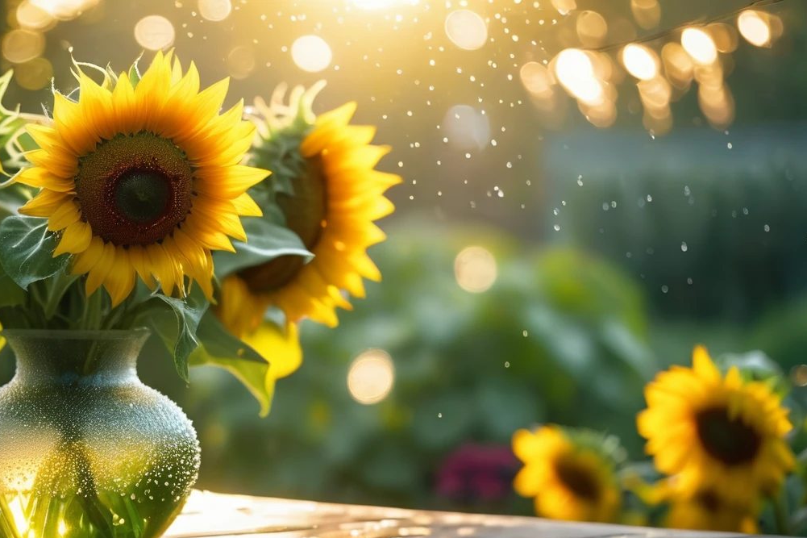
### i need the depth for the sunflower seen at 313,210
About 56.8 in.

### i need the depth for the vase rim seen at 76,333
About 50.9 in.

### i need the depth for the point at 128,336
About 51.7 in.

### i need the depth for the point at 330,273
About 57.5 in.

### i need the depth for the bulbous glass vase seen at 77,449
About 49.2 in.

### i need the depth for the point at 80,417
About 49.7 in.

